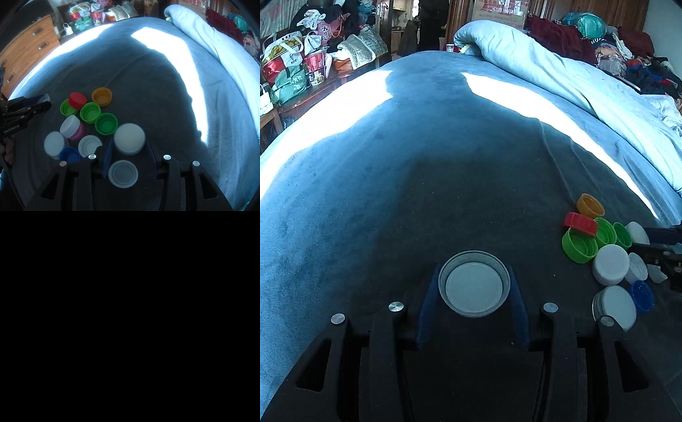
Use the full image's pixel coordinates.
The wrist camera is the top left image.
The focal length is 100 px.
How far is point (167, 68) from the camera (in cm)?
19.3
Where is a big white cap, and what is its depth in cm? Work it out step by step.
Location: (129, 139)
Opposite edges: (120, 152), (138, 125)
Span in the image = sqrt((138 - 120)^2 + (152 - 125)^2) = 32 px
Actual span: about 3.7 cm
Distance = focal length * actual span / span in the image = 100 * 3.7 / 32 = 11.6 cm
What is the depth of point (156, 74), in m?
0.182
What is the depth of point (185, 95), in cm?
15.6
